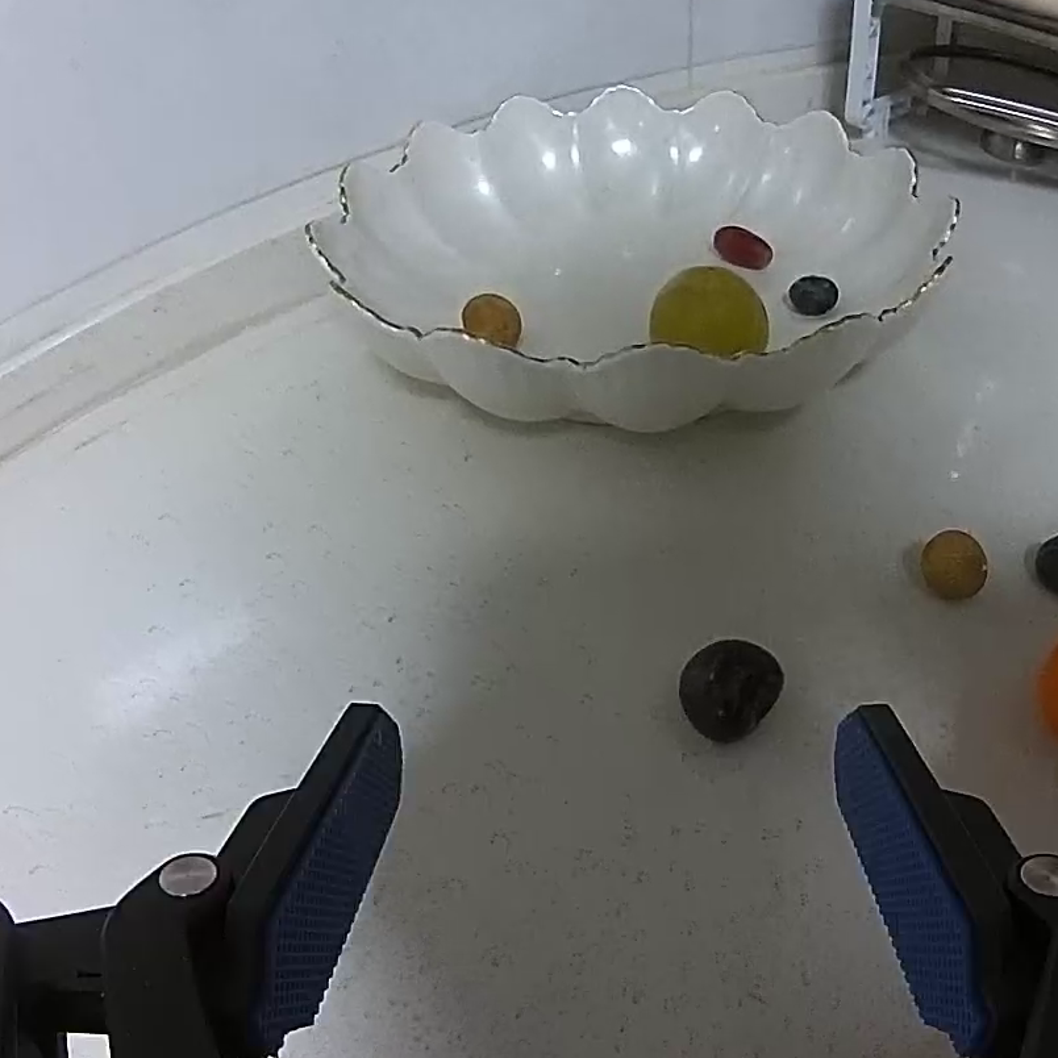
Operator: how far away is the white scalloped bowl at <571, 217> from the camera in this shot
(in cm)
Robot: Approximately 43.8 cm.
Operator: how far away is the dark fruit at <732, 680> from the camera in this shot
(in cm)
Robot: Approximately 21.9 cm.
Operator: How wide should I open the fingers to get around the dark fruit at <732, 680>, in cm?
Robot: Something like 2.9 cm.
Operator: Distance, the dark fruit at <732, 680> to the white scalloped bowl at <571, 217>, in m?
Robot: It's about 0.309 m.
